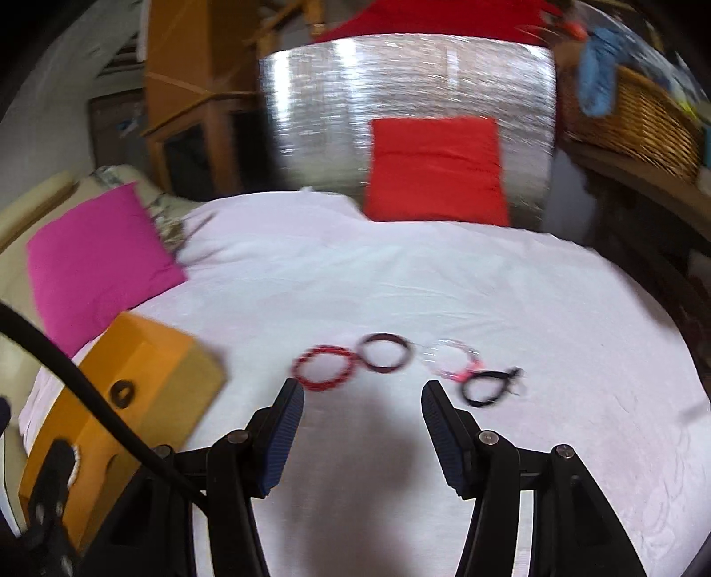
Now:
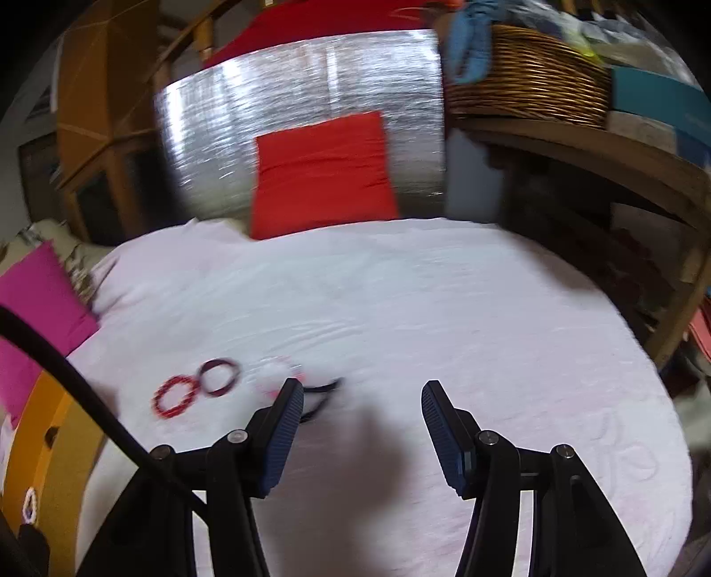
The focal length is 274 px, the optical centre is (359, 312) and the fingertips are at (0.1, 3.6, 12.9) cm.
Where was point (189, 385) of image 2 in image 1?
[344, 357]
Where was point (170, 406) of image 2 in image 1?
[320, 378]
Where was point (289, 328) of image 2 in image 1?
[451, 314]
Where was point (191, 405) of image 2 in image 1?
[350, 379]
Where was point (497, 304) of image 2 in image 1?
[613, 325]
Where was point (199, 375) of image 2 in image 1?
[358, 347]
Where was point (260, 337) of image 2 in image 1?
[422, 319]
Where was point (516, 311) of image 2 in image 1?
[626, 334]
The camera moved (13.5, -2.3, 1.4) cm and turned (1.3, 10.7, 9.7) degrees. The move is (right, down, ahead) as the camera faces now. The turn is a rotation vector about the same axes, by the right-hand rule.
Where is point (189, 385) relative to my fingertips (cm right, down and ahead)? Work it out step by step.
Same point in image 1: (344, 357)
Lens distortion: too large to triangulate
Depth by eye ≈ 26.0 cm
Right of the camera ≈ -19.5 cm
Down from the camera ≈ 8.3 cm
From the fingertips = (right, down, depth) - fingertips = (-19.5, 8.3, 26.0) - (0.1, 3.6, 12.9) = (-19.6, 4.7, 13.1) cm
Is that point where the fingertips would close? no
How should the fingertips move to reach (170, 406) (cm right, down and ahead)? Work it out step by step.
Same point in image 1: (320, 378)
Lens distortion: too large to triangulate
Depth by eye ≈ 23.7 cm
Right of the camera ≈ -20.9 cm
Down from the camera ≈ 10.4 cm
From the fingertips = (right, down, depth) - fingertips = (-20.9, 10.4, 23.7) - (0.1, 3.6, 12.9) = (-21.0, 6.8, 10.8) cm
Is that point where the fingertips would close? no
